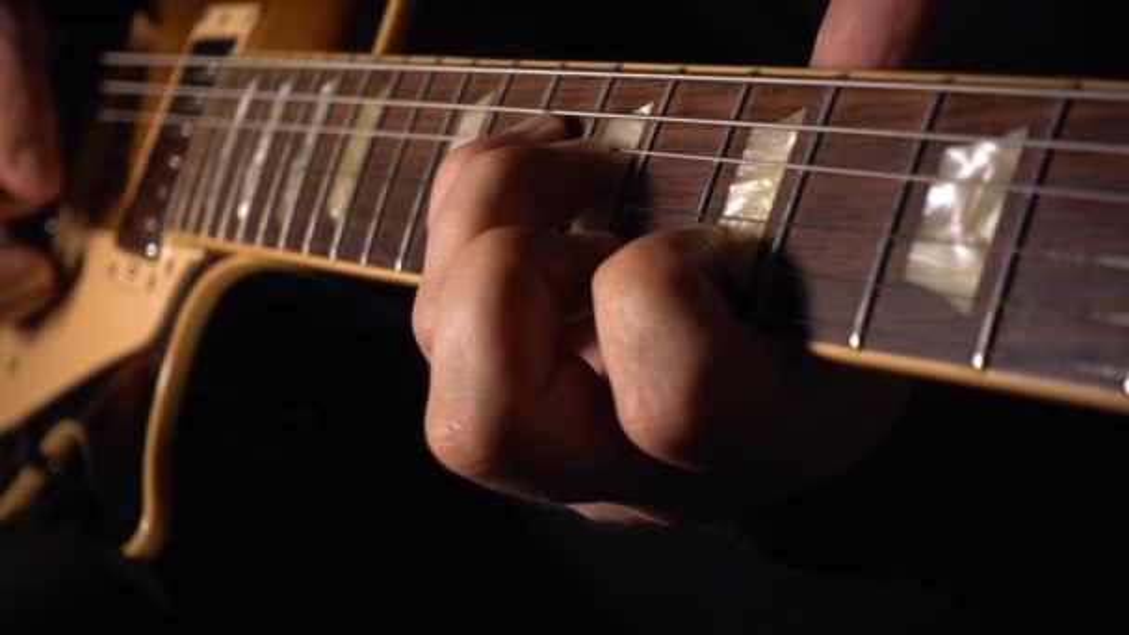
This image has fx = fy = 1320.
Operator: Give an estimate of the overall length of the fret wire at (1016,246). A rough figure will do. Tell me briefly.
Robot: Best guess, 0.04m.
